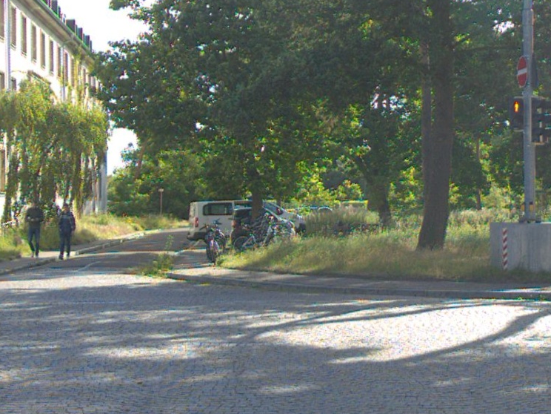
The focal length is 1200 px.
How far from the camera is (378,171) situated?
6899cm

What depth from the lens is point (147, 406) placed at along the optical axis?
30.5ft

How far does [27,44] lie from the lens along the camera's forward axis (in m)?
64.2

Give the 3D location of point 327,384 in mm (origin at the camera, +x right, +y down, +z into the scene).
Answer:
(451, 1459, 10351)

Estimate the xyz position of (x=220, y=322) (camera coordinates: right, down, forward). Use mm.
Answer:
(-727, 1461, 16046)

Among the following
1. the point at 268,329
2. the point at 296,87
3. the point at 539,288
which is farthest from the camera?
the point at 296,87

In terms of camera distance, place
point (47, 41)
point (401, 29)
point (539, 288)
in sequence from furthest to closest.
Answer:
point (47, 41) > point (401, 29) > point (539, 288)

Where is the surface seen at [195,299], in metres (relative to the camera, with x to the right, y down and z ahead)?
(-1.37, 1.50, 20.53)

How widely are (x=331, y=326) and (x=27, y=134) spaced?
39655 mm

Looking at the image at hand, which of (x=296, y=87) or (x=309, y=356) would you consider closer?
(x=309, y=356)

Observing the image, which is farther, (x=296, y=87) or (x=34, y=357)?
(x=296, y=87)

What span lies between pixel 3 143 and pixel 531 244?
36.6m

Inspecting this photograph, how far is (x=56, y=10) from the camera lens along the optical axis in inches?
3117

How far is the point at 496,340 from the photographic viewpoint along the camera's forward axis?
13.5 m

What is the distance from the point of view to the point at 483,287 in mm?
22101

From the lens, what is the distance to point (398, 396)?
9650mm

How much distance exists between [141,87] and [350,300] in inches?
1000

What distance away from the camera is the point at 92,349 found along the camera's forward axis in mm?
13214

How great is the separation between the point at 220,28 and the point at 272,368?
30.0 metres

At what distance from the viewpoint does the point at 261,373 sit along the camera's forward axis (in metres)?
11.2

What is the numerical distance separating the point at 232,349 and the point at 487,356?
2.81 m

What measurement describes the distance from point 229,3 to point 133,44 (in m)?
4.92
